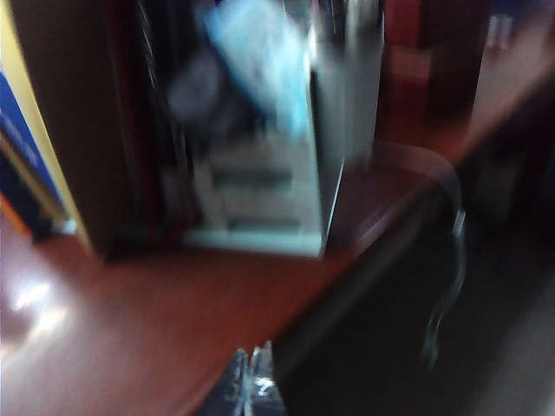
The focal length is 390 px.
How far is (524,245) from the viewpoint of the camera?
117.9 centimetres

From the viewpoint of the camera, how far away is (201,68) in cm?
31.6

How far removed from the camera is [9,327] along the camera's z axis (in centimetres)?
34.9

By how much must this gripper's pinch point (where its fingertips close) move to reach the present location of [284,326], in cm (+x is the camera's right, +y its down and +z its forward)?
(1.0, 4.9, 20.0)

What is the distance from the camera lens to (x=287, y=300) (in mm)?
327

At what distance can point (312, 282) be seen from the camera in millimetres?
338

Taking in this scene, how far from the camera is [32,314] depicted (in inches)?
14.07

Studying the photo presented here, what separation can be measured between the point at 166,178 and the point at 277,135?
130mm

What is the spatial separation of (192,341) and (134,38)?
23.8 centimetres

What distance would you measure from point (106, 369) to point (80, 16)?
0.261 m

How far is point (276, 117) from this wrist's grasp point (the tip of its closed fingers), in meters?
0.216

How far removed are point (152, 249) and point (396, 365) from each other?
0.780m

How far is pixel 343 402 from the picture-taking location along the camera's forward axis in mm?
923

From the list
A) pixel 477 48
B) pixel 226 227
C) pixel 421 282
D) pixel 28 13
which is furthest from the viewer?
pixel 421 282

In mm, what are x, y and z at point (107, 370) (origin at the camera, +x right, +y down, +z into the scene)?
(-134, 124, 302)

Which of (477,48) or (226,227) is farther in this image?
(477,48)

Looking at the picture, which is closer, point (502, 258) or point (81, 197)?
point (81, 197)

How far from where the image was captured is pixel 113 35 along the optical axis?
0.992ft

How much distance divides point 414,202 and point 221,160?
0.205 meters

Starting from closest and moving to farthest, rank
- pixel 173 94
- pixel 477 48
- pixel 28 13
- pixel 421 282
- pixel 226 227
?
pixel 28 13 < pixel 173 94 < pixel 226 227 < pixel 477 48 < pixel 421 282

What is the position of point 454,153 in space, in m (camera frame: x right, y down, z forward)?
(0.198, -0.062, 0.458)

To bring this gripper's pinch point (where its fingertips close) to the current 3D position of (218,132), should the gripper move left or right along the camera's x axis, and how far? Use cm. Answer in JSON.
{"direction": "left", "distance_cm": 3.9}

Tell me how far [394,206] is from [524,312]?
84.8cm

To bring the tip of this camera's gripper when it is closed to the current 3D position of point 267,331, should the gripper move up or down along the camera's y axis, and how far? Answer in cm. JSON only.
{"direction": "down", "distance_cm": 5.2}

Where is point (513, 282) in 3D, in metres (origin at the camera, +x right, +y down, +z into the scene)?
(0.634, 0.207, 1.091)

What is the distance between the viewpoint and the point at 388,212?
0.394 meters

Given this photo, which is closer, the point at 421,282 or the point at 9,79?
the point at 9,79
